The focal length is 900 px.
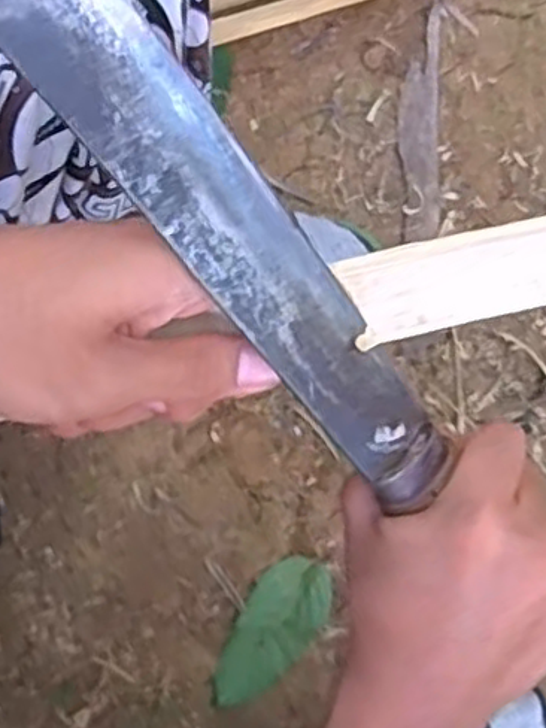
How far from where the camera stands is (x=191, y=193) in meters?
0.274

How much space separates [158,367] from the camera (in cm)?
28.9

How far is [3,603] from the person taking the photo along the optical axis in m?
0.760

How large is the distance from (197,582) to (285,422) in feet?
0.471

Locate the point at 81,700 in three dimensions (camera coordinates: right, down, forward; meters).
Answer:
(-0.148, 0.256, 0.755)

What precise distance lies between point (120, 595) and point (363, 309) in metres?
0.514

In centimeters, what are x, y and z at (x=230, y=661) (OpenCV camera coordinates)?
(-3.2, 22.9, 75.5)

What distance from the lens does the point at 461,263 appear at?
305 millimetres

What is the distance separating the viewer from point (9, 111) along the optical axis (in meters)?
0.322

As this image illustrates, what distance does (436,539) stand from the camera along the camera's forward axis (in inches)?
12.37

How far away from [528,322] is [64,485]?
41.3 centimetres

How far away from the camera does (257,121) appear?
77.3cm

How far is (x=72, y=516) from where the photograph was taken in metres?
0.764

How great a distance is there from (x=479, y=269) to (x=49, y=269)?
0.143 m

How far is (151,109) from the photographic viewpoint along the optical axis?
263 mm

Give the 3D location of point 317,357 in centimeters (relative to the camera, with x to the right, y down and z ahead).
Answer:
(1.5, -0.3, 30.5)
